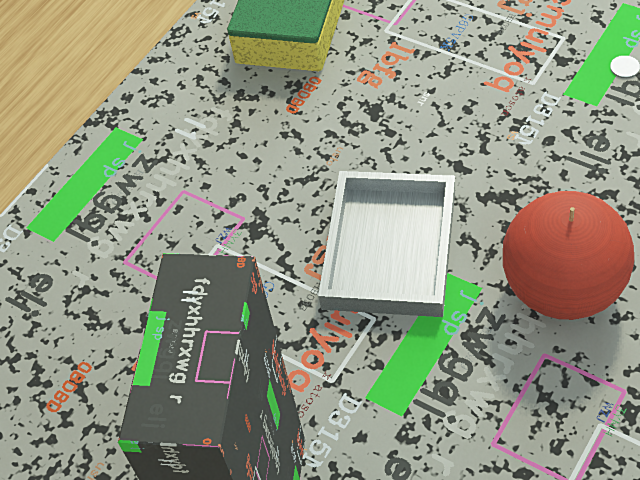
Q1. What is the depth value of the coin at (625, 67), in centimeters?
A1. 81.3

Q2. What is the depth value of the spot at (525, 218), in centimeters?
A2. 67.3

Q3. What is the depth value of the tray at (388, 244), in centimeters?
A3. 74.6

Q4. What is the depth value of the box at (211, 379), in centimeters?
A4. 48.7

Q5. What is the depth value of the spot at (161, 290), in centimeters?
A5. 51.7

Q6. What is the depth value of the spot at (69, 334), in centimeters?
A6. 73.6

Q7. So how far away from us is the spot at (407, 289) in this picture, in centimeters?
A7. 72.4

